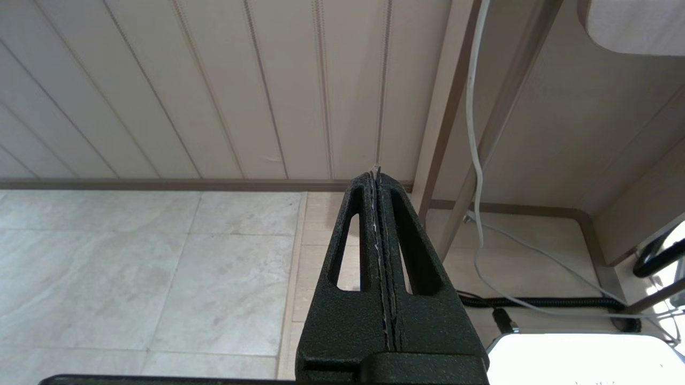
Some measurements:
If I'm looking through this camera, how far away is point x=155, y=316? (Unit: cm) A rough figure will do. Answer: 74 cm
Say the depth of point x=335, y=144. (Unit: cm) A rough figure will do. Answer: 80 cm
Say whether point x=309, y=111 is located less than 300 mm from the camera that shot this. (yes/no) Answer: no
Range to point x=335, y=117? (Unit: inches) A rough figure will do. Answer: 29 in
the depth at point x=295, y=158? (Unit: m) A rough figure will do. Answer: 0.84 m
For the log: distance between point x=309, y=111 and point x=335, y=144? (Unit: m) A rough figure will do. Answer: 0.11 m
